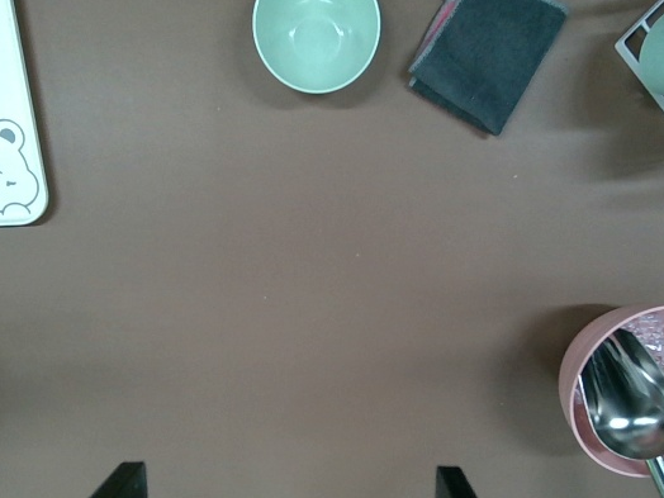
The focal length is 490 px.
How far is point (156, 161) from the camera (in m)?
0.532
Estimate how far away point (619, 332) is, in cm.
53.7
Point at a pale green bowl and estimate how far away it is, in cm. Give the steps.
Pixel: (317, 39)
Edges: (256, 43), (378, 43)
Size in the image = 378 − 256 = 122 px
Physical size ≈ 11.8 cm
Depth = focal length × physical size ÷ size in the image = 490 × 11.8 ÷ 122 = 47.4 cm
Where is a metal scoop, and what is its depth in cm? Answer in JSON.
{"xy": [638, 411], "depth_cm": 53.2}
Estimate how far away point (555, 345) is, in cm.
59.1
